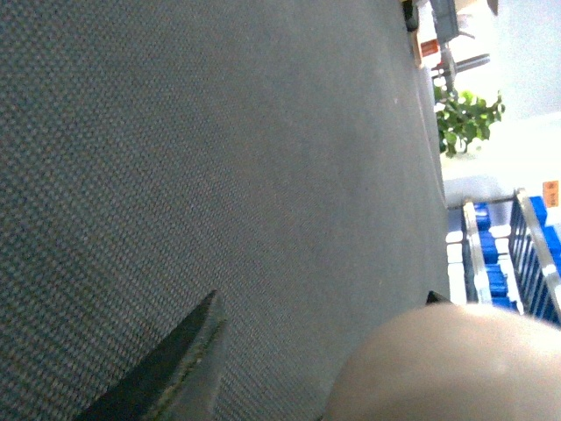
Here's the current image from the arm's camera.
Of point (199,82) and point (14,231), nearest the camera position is point (14,231).
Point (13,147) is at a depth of 8.6 centimetres.
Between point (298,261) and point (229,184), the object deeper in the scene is point (298,261).
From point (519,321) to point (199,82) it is 14.1 centimetres.
